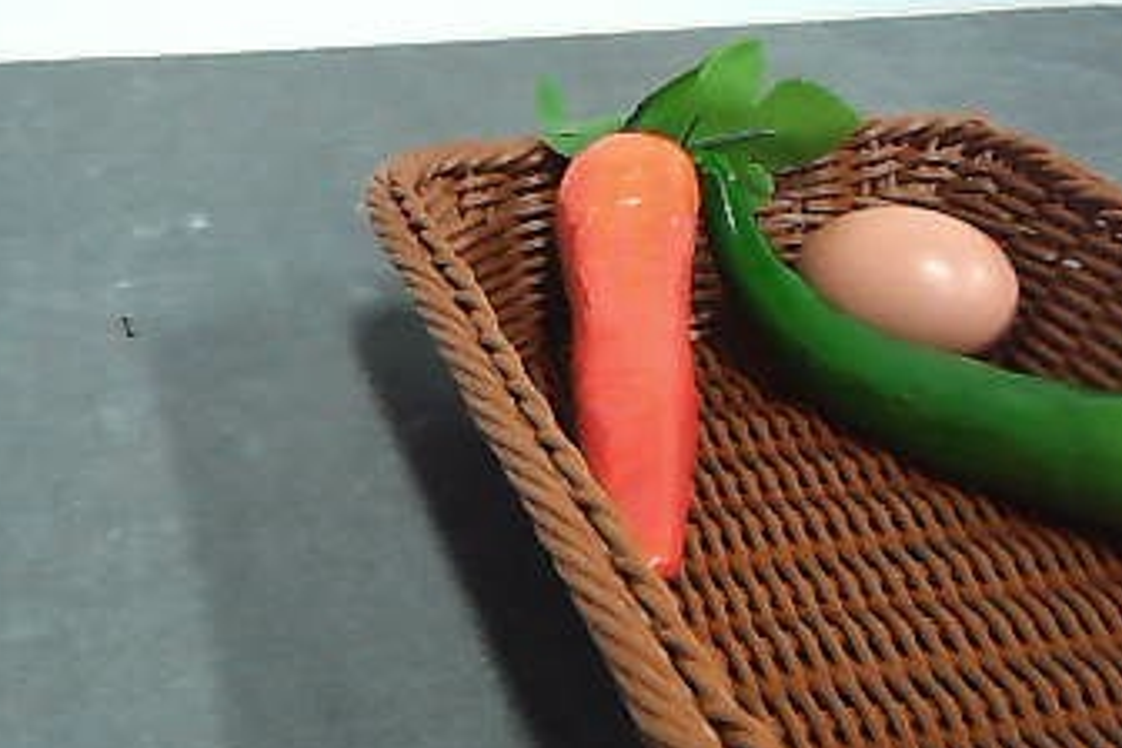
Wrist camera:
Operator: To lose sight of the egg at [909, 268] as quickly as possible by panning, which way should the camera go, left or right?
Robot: left
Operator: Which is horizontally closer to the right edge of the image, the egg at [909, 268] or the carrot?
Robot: the egg
